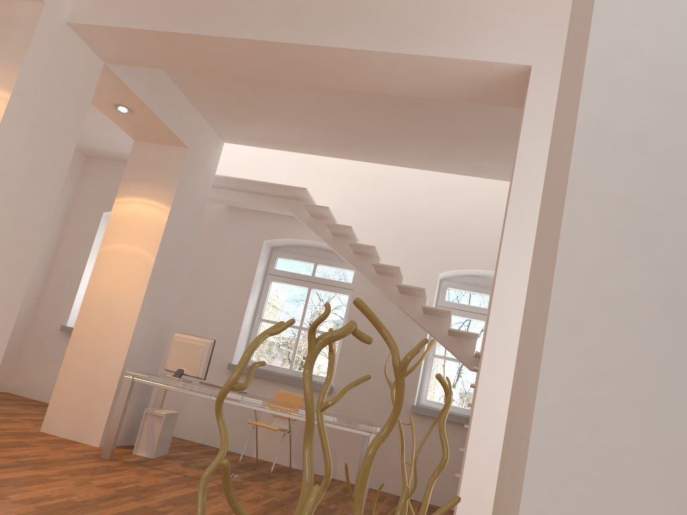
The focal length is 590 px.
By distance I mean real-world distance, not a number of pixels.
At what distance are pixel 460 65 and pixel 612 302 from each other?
3.17 m

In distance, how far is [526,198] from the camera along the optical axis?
3228mm

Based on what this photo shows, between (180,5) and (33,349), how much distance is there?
5.77m

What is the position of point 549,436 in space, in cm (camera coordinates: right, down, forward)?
(23, 20, 65)

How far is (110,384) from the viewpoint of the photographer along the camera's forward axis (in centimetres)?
555

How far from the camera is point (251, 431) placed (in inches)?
254

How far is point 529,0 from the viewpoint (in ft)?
11.5

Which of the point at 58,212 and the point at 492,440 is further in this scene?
the point at 58,212

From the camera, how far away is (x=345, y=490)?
6.18 metres

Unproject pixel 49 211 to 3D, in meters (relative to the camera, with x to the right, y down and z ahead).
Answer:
(-2.13, -0.33, 4.31)

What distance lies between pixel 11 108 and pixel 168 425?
3235 millimetres

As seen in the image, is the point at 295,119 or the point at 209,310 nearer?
the point at 295,119

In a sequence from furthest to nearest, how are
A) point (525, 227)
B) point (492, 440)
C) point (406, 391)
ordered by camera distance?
point (406, 391)
point (525, 227)
point (492, 440)

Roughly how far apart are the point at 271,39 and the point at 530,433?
3570mm

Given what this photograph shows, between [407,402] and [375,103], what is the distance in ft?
11.6

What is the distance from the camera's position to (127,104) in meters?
5.32

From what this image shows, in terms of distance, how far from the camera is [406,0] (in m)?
3.69

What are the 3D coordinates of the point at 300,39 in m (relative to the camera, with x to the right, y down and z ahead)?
(-0.27, -1.38, 3.75)

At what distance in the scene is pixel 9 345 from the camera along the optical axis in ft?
25.4

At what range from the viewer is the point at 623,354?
2.17ft

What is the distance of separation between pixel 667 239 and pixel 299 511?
0.57 m

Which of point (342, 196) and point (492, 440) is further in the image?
point (342, 196)

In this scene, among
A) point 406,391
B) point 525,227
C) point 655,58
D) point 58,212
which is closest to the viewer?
point 655,58
